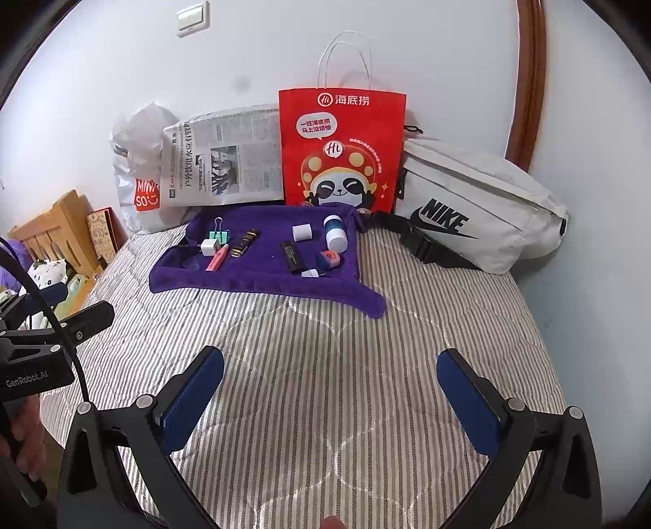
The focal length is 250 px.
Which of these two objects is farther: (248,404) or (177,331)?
(177,331)

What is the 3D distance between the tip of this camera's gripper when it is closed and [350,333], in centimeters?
20.2

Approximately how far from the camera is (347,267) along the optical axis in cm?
37.3

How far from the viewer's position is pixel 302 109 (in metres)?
0.38

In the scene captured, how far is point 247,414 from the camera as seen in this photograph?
0.24 meters

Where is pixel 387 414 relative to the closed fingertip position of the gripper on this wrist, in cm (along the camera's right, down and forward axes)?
(6.2, 11.7, 11.5)

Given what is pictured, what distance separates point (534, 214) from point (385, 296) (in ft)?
0.95

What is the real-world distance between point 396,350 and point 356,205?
312 millimetres

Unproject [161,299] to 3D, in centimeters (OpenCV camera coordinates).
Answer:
(-29.4, 4.1, 36.0)

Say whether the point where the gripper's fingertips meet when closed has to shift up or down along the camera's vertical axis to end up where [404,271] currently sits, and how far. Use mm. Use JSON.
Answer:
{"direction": "up", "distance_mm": 44}

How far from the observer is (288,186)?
0.49 metres

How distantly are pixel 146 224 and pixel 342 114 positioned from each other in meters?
0.51

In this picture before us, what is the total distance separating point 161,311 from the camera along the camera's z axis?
34.3cm

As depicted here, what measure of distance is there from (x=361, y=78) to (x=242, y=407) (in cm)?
59.8

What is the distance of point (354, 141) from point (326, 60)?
20.2cm

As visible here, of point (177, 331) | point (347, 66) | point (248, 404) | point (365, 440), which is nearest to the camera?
point (365, 440)

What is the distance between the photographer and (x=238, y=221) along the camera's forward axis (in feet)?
1.64

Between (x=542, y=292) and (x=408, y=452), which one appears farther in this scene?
(x=542, y=292)

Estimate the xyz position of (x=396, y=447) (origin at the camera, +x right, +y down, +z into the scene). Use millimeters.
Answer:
(70, 183, 214)

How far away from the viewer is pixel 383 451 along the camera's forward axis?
212 mm

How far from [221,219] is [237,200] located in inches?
2.17

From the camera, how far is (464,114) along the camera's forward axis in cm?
43.1

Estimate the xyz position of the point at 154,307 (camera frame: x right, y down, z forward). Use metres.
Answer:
(-0.300, 0.053, 0.347)

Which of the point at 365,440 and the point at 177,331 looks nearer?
the point at 365,440

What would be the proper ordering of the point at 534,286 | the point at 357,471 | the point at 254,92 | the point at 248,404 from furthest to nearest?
the point at 534,286 → the point at 254,92 → the point at 248,404 → the point at 357,471

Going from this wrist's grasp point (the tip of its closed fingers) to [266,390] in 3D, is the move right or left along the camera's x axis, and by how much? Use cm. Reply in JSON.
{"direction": "left", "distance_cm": 7.6}

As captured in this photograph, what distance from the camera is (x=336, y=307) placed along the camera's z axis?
0.36m
